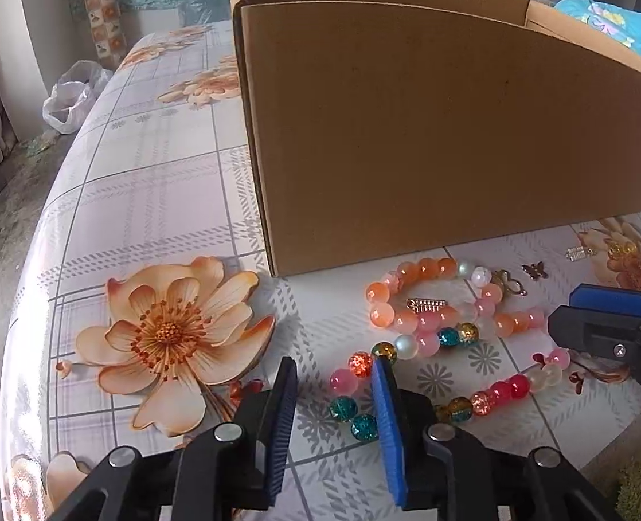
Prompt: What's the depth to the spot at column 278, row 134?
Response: 4.0 in

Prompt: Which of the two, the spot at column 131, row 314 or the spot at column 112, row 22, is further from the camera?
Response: The spot at column 112, row 22

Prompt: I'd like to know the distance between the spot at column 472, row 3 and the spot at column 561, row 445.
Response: 14.2 in

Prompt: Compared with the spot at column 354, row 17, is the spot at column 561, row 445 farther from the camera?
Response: Yes

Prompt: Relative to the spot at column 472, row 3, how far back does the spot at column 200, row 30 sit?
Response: 9.7 in

